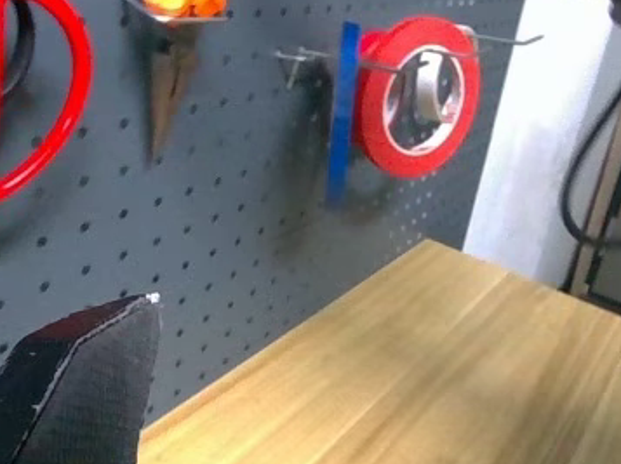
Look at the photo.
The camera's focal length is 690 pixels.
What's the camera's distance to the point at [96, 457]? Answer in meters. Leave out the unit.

0.079

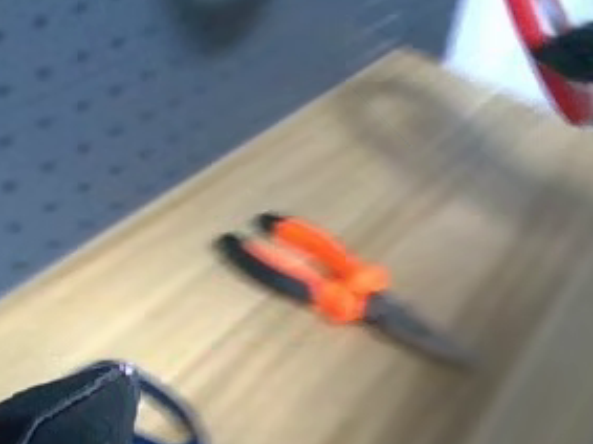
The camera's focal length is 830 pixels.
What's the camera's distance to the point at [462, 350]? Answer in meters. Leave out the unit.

0.430

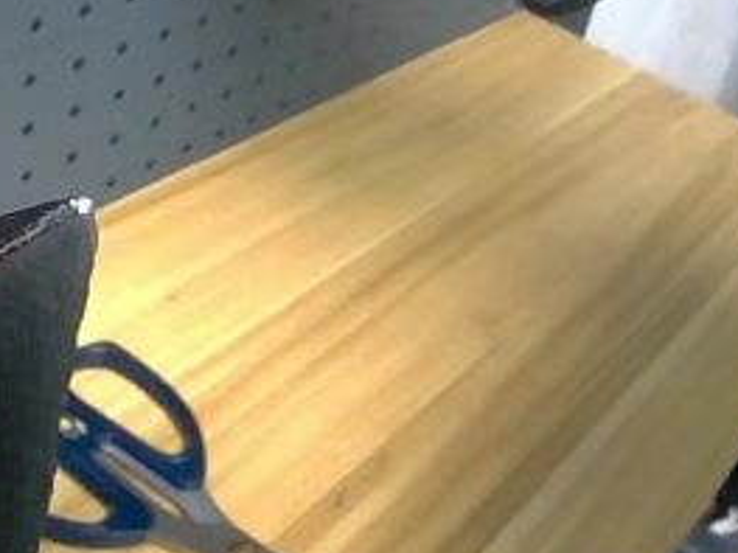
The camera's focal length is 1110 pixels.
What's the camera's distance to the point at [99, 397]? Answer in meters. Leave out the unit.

0.425

